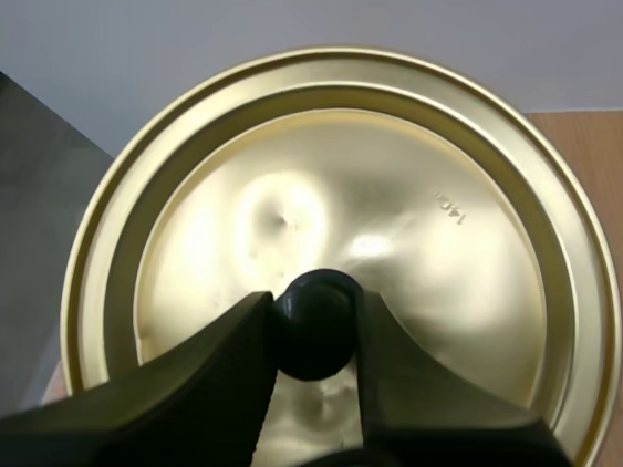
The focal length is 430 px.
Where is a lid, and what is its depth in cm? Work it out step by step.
Location: (372, 165)
Opposite edges: (91, 201), (614, 275)
Size in the image = sqrt((614 - 91)^2 + (275 - 201)^2) = 528 px
Physical size: about 17.1 cm
Distance from the camera = focal length * physical size / size in the image = 430 * 17.1 / 528 = 13.9 cm
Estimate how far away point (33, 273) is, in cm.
132.1
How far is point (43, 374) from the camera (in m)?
1.143
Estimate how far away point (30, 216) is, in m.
1.448
